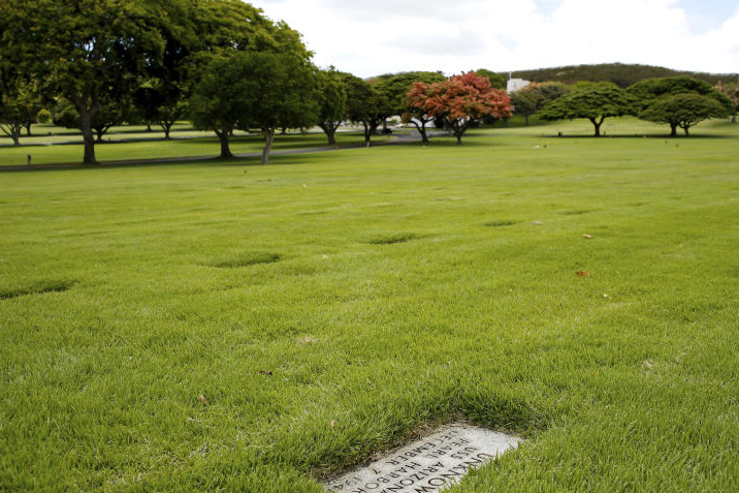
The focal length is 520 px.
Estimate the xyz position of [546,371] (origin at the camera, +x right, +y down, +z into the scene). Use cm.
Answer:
(102, 72, 291)

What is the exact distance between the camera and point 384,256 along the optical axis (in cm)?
604

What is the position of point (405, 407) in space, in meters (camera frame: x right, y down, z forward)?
(0.19, 0.83, 2.66)

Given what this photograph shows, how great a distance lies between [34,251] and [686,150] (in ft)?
120

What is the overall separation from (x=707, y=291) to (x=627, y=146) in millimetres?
40477

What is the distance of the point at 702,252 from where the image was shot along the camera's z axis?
5.67 metres

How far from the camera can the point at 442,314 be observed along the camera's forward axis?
3.94m

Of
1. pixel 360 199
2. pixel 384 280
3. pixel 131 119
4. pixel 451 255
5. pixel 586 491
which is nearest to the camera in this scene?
pixel 586 491

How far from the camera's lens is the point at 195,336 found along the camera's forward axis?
368cm

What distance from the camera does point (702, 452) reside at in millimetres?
2136

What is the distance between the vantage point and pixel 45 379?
10.0ft

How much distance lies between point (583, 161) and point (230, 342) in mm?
25453

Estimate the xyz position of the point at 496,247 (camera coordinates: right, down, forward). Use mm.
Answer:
(1571, 14, 6290)

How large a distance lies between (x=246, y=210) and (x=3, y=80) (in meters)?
22.0

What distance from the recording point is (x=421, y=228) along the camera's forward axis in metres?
7.84

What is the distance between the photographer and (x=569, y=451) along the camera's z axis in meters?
2.19

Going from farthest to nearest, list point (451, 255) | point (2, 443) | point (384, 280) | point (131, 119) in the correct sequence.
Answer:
point (131, 119) > point (451, 255) > point (384, 280) > point (2, 443)

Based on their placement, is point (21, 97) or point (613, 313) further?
point (21, 97)

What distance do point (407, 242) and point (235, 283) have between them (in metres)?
2.57

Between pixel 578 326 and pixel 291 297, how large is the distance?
2.34 m

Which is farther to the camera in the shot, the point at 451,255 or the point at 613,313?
the point at 451,255

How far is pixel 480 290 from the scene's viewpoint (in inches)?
179

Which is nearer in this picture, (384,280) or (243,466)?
(243,466)
